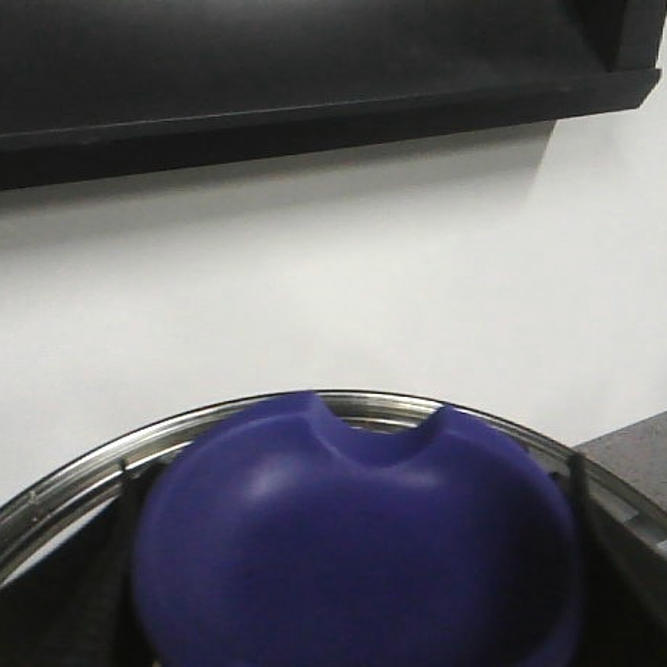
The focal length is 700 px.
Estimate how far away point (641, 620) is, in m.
0.072
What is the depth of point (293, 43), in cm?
33.9
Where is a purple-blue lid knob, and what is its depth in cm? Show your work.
Pixel: (316, 554)
Endpoints: (137, 541), (575, 541)
Apparent span = 575 - 137 = 438 px
Real span ≈ 5.3 cm
Distance from the camera = focal length × real span / apparent span = 700 × 5.3 / 438 = 8.5 cm
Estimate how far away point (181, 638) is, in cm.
7.6
